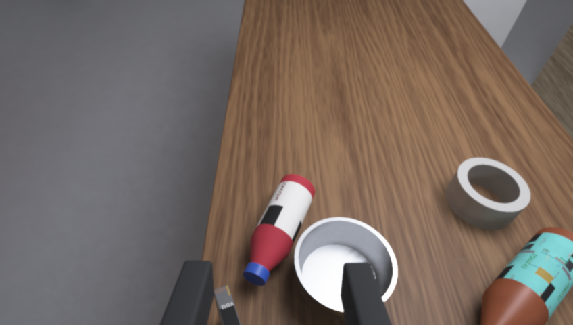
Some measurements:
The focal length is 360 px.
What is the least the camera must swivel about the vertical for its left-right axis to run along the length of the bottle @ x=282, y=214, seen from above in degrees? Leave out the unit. 69
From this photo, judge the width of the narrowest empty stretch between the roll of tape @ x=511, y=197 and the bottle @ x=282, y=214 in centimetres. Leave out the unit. 21.6
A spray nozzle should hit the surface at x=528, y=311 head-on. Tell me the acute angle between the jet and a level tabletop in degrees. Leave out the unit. 59
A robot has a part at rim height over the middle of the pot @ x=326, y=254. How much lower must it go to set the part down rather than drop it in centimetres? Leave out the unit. 4.7
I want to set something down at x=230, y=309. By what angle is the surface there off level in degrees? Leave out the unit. 0
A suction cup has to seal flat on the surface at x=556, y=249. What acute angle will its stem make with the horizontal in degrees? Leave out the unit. 78
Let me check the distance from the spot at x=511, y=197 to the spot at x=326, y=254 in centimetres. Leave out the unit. 30.8
